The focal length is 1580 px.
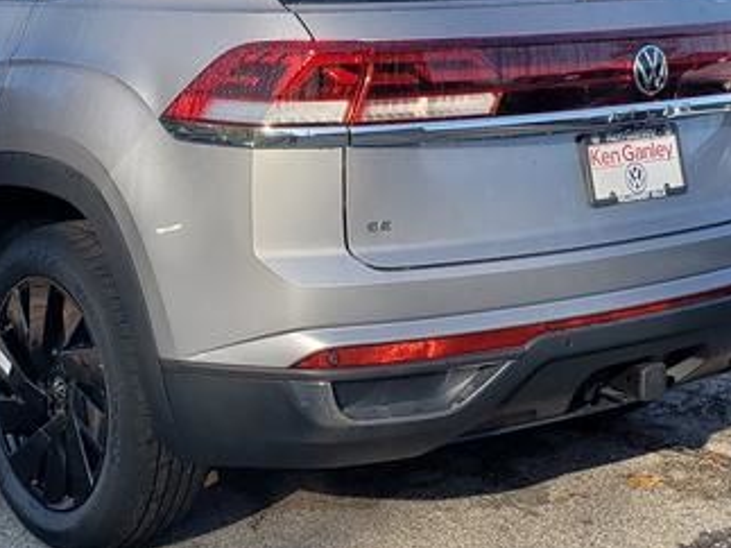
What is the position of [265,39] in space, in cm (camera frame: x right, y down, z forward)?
(-20, -48, 322)

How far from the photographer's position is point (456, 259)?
3.34 m

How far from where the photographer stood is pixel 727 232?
12.6ft

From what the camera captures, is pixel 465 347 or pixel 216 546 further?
pixel 216 546

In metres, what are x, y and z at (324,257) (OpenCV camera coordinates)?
(-0.08, -0.03, 3.23)

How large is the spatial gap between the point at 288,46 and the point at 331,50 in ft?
0.29

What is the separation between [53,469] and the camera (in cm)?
386

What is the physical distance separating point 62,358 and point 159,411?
1.44ft

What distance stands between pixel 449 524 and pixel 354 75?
141 cm

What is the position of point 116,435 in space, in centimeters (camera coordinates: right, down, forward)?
(-56, 36, 354)

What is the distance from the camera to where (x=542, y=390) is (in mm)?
3494

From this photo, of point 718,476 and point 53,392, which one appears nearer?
point 53,392

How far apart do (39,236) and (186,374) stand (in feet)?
2.04

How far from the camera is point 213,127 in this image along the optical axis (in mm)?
3235

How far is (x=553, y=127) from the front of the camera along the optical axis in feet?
11.3

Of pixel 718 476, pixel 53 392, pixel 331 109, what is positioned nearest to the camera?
pixel 331 109

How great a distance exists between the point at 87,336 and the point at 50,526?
0.50m

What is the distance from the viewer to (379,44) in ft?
10.5

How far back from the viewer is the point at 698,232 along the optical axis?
376 cm

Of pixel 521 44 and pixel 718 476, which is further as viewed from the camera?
pixel 718 476

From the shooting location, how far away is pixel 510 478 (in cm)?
445

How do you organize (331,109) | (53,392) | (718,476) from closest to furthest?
(331,109) → (53,392) → (718,476)

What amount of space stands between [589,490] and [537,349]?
1.10 meters
